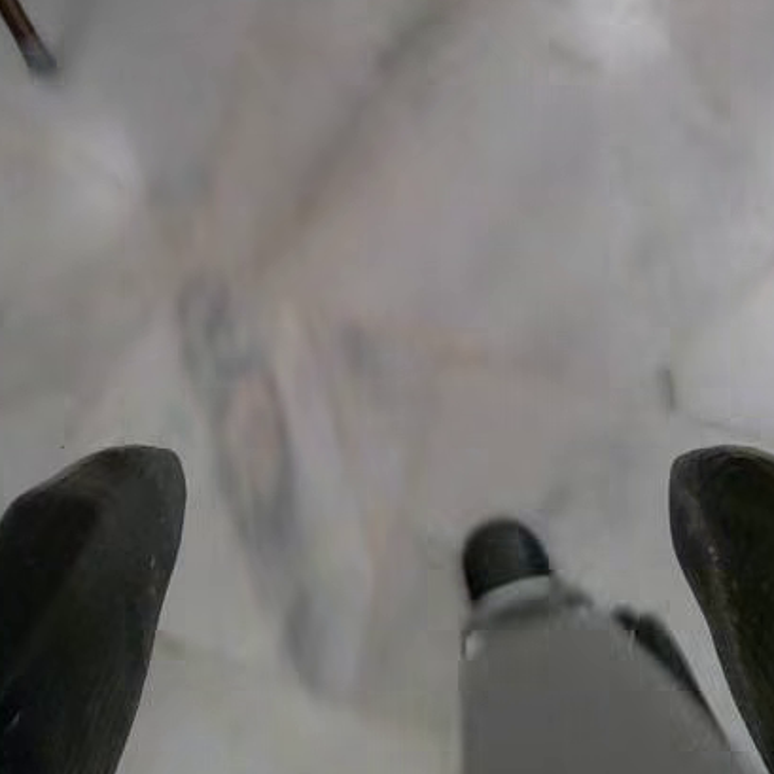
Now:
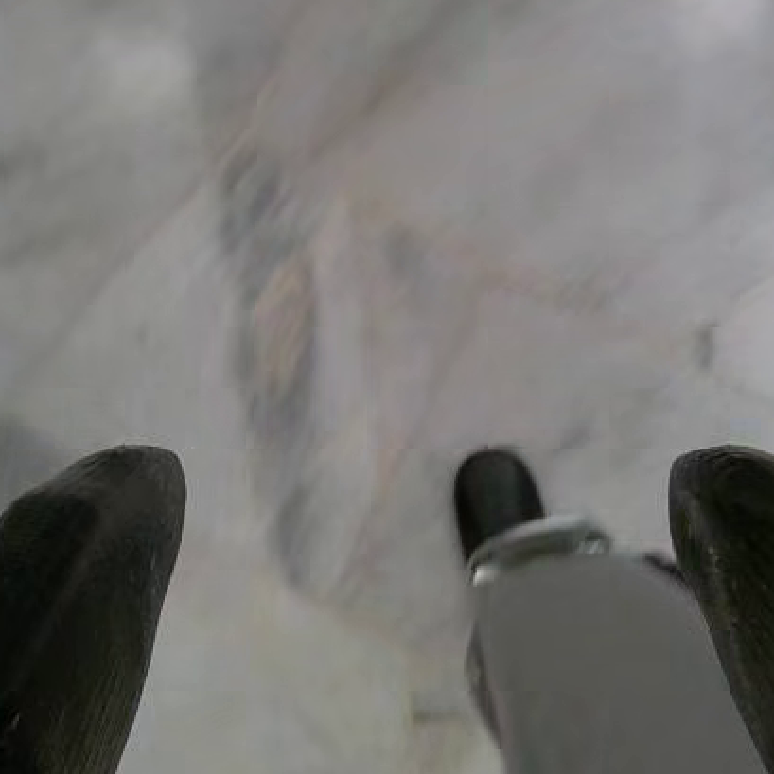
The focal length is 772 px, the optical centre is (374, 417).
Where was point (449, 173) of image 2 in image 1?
[388, 263]
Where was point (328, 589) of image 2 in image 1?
[347, 690]
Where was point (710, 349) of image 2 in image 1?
[674, 389]
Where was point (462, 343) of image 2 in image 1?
[432, 426]
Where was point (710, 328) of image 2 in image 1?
[670, 369]
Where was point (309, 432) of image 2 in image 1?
[300, 538]
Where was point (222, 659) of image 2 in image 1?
out of view
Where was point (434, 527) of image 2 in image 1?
[439, 611]
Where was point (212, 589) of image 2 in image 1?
[234, 710]
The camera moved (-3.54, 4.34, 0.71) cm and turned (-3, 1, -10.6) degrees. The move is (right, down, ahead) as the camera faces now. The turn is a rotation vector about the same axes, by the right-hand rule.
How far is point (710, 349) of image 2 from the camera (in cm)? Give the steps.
In image 1: (674, 389)
Lens distortion: small
Corrected for the turn = (674, 389) rotated by (3, -1, 10.6) degrees = (663, 403)
Disparity in y = 403 - 349 = 54 px
Pixels from centre = 403 - 417 = -14 px
Depth = (focal length * move down - pixels from centre * move ahead) / disparity = (772 * 4.34 - (-14) * 0.71) / 54 = (3350.48 - (-9.94)) / 54 = 3360.42 / 54 = 62.2 cm
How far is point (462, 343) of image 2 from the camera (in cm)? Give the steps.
In image 1: (432, 426)
Lens distortion: small
Corrected for the turn = (432, 426) rotated by (3, -1, 10.6) degrees = (420, 395)
Disparity in y = 395 - 343 = 52 px
Pixels from centre = 395 - 417 = -22 px
Depth = (focal length * move down - pixels from centre * move ahead) / disparity = (772 * 4.34 - (-22) * 0.71) / 52 = (3350.48 - (-15.62)) / 52 = 3366.1 / 52 = 64.7 cm
